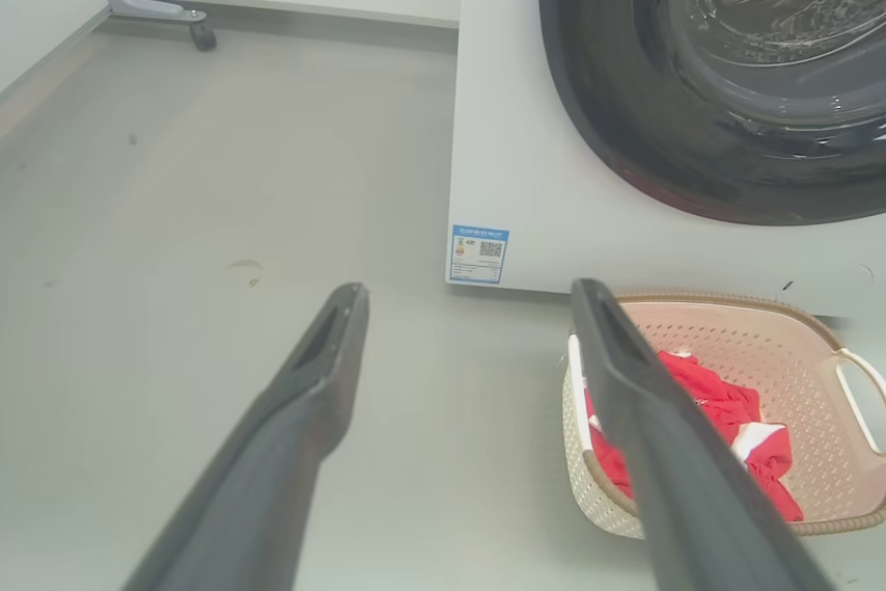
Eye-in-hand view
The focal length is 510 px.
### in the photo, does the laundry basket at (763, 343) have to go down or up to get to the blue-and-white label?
Up

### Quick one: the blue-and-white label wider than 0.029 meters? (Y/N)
Y

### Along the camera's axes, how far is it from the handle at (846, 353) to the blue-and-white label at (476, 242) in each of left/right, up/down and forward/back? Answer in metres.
0.376 meters left, 0.116 meters up, 0.110 meters forward

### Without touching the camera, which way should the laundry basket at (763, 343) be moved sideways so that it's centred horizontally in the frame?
Left

